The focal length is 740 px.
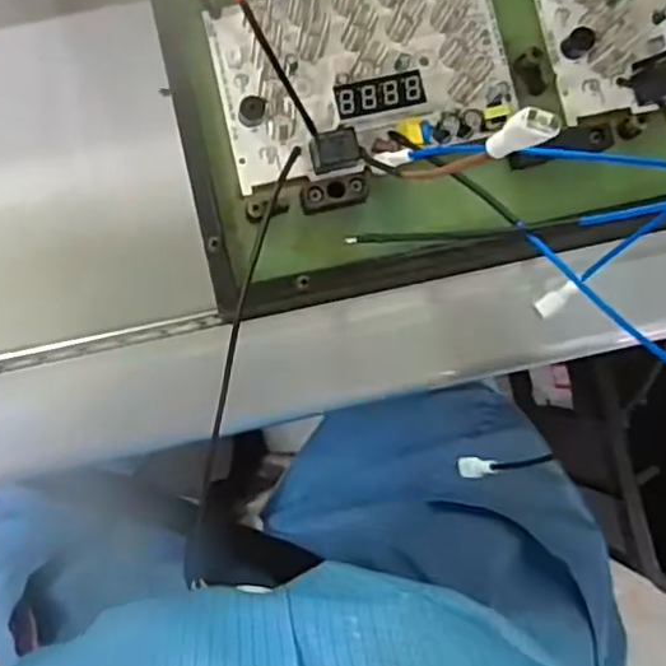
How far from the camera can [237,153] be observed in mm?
342

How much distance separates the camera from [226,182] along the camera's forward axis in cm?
33.9

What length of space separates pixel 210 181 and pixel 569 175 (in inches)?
6.63

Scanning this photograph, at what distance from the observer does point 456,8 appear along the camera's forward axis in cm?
35.8

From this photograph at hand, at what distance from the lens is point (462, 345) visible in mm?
355

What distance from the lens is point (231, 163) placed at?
341mm

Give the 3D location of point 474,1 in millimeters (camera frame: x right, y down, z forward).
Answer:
(65, -161, 362)

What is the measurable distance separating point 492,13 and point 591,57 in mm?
51

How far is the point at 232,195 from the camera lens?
340 millimetres

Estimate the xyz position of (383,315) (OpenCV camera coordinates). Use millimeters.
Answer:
(21, -10, 359)

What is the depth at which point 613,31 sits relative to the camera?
1.223 ft

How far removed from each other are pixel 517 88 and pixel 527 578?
27.1 cm

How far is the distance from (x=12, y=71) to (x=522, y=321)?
0.335 m

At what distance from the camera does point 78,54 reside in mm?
436

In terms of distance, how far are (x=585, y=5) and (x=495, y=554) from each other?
0.299 meters

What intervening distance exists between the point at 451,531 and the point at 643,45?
11.02 inches

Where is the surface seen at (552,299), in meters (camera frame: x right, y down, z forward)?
(0.093, -0.017, 0.344)

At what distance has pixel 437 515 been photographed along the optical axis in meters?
0.465
